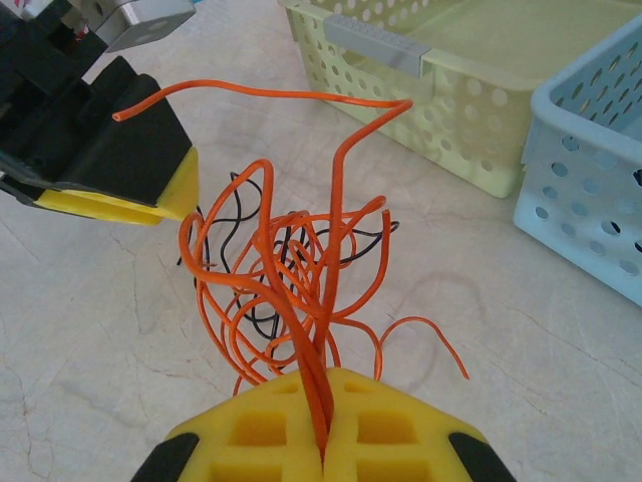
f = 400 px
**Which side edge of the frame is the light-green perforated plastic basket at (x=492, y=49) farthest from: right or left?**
Left.

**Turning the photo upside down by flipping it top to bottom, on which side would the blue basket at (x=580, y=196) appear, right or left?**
Right.

